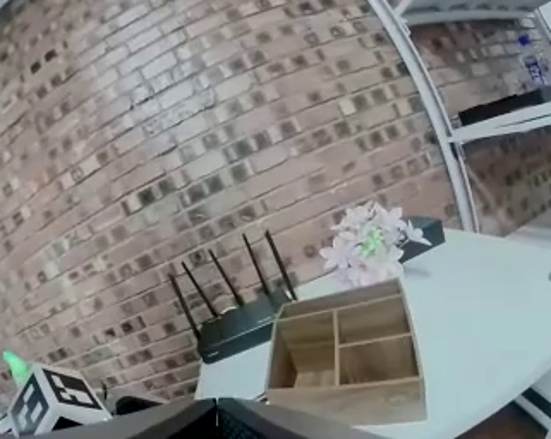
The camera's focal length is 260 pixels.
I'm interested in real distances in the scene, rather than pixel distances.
Please give distance of the spot at pixel 55,179 from the spot at pixel 311,186. Tell me briefly. -> Best guess: 83.2 cm.
Please give distance of the spot at pixel 256,312 from the spot at pixel 141,364. Tell me briefly. -> Best guess: 52.9 cm.
Please give distance of the spot at pixel 284,144 from the spot at pixel 361,107. Tell me briefly. -> Best guess: 27.1 cm.
Which is closer: the spot at pixel 452,407, the spot at pixel 311,186? Tell me briefly. -> The spot at pixel 452,407, it seems.
farther from camera: the spot at pixel 256,312 than the spot at pixel 361,107? (Y/N) -> N
